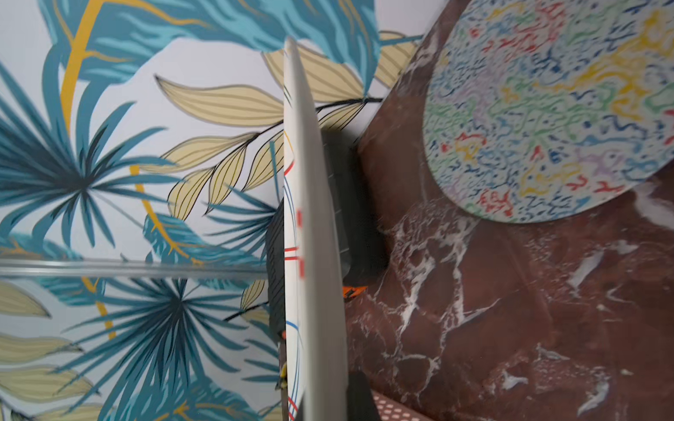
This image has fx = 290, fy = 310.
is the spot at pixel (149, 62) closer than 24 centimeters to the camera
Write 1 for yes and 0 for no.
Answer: 0
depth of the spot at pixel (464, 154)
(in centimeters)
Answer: around 33.2 centimeters
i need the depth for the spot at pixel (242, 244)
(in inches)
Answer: around 32.7 inches
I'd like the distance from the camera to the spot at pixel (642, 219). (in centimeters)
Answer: around 20.1 centimeters
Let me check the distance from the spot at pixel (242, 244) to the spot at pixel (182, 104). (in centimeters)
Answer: around 43.2 centimeters
